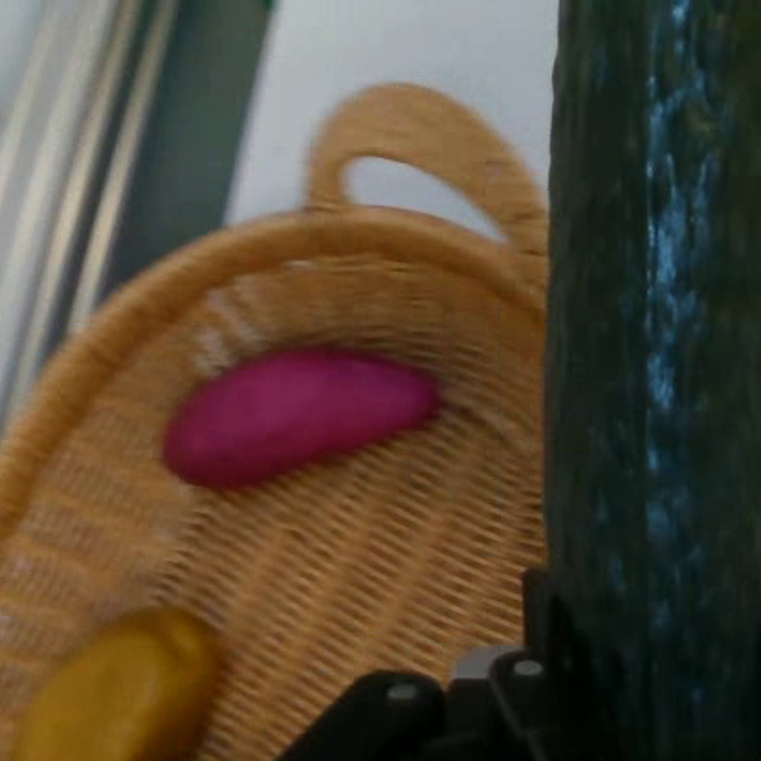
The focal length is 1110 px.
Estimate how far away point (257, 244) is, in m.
0.412
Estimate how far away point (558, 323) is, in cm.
15.5
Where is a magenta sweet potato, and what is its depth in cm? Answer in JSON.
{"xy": [297, 417], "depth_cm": 41.4}
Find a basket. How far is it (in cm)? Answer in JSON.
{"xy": [312, 606], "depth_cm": 43.3}
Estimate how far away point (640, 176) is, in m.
0.142
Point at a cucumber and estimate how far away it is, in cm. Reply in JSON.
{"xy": [662, 365], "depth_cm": 14.3}
